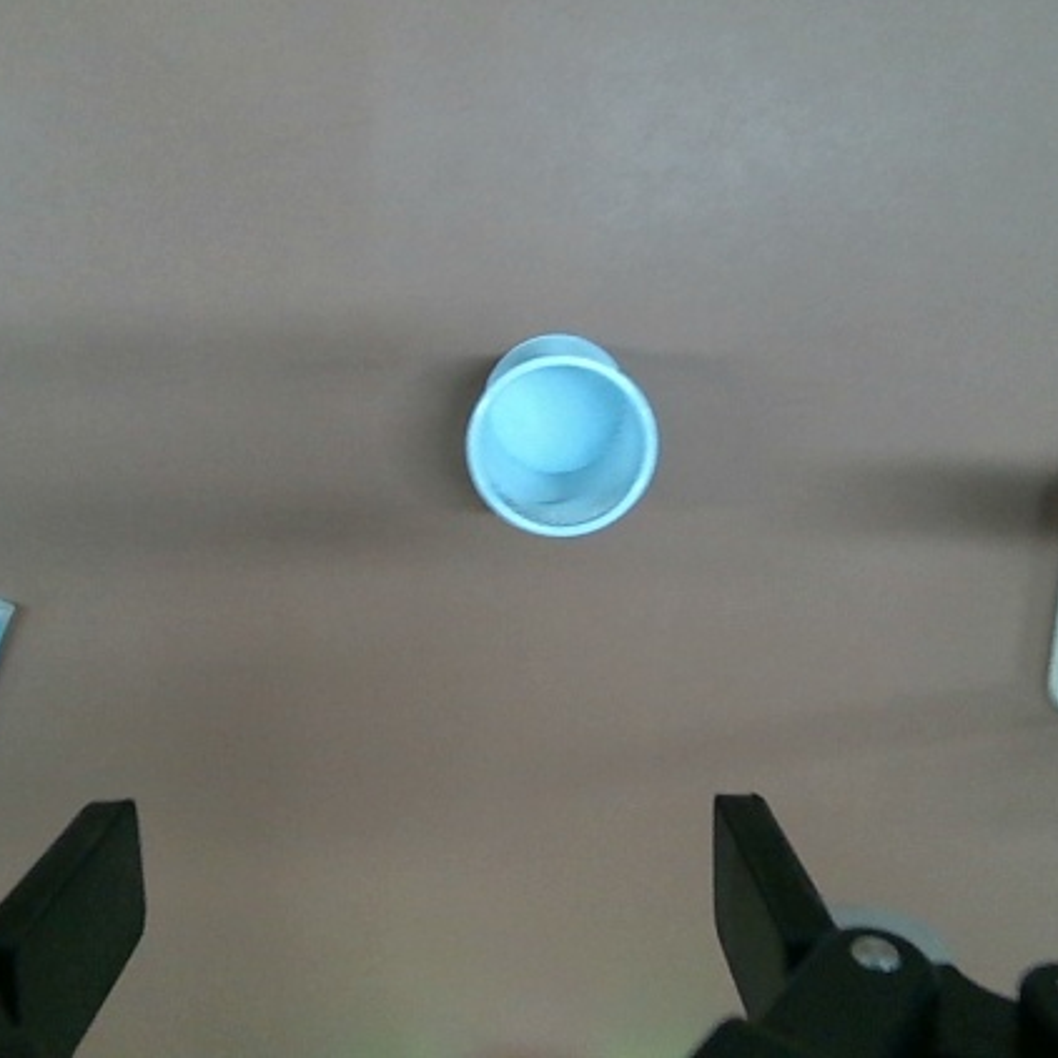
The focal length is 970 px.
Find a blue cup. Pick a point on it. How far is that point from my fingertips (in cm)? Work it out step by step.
Where the fingertips would meet: at (428, 813), depth ≈ 16.4 cm
Blue cup: at (560, 439), depth ≈ 55.0 cm
Forward = object depth - fingertip depth = 55.0 - 16.4 = 38.6 cm
Right of the fingertips ≈ 4.9 cm
Down from the fingertips ≈ -7.1 cm
Straight-line distance = √(forward² + right² + down²) = √(38.6² + 4.9² + (-7.1)²) = 39.6 cm
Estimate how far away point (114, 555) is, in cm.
58.5
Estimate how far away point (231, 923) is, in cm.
64.8
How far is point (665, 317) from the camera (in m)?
0.542
